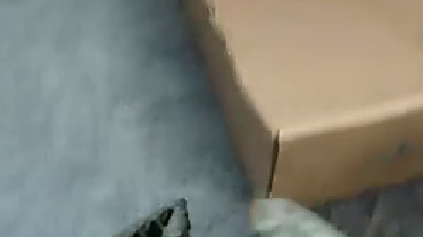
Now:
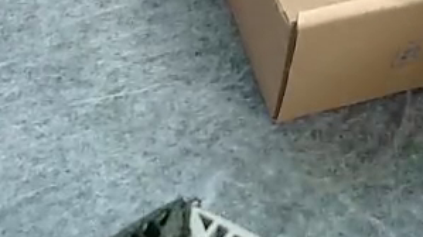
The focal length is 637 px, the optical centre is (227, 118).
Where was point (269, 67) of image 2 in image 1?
[256, 167]
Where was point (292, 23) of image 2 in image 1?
[274, 137]
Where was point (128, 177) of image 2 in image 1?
out of view
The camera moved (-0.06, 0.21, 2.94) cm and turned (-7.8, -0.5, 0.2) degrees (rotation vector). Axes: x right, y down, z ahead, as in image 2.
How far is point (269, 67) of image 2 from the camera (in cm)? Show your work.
Same point in image 1: (256, 167)
Lens distortion: small
Without the rotation = (256, 167) rotated by (7.8, 0.5, -0.2) degrees = (262, 80)
Shift in y = 80 - 67 = 13 px
Pixels from centre = 80 - 118 = -38 px
Depth = (focal length · move down - pixels from centre · move ahead) / shift = (637 · 0.21 - (-38) · 2.94) / 13 = (133.77 - (-111.72)) / 13 = 245.49 / 13 = 18.9 cm
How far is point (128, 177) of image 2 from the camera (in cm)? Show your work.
Same point in image 1: out of view, so can't triangulate
Estimated depth ≈ 18.7 cm
